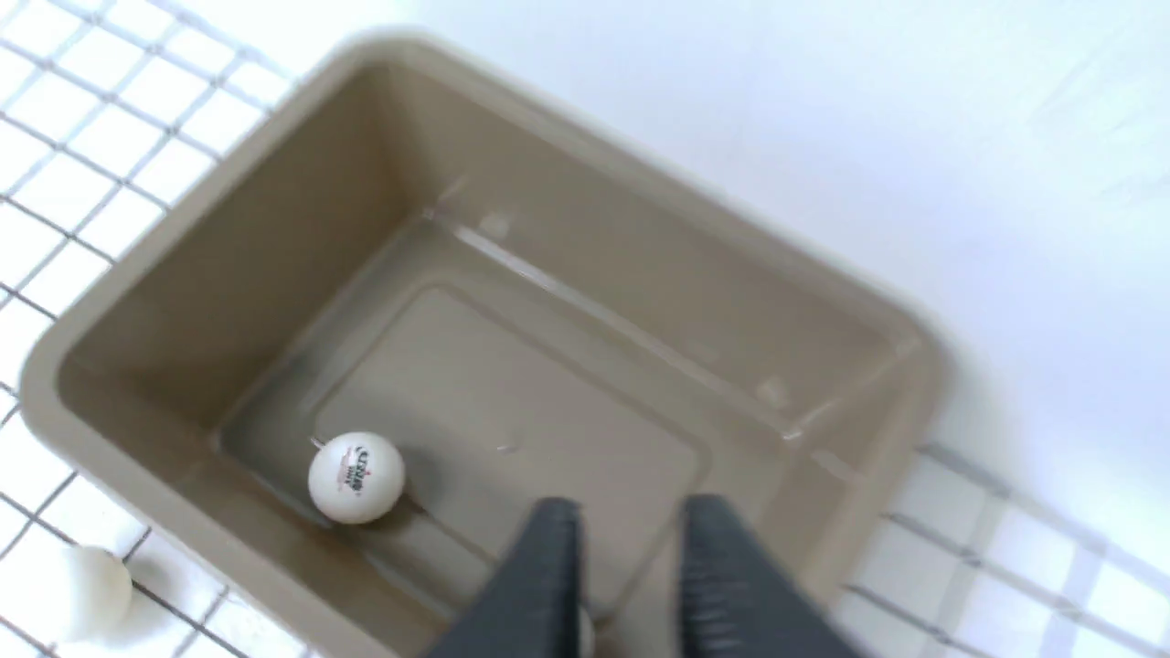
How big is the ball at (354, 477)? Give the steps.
Actual span ~ 4.1 cm
Edge pixels: (308, 477), (404, 477)
Span in pixels = 404 - 308 = 96 px
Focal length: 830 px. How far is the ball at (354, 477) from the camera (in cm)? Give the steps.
Depth = focal length * actual span / span in pixels = 830 * 4.1 / 96 = 35.4 cm
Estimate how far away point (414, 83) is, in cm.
37.0
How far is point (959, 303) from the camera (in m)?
0.32
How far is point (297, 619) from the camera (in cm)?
26.9
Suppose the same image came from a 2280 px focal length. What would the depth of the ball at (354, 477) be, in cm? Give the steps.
Depth = focal length * actual span / span in pixels = 2280 * 4.1 / 96 = 97.4 cm
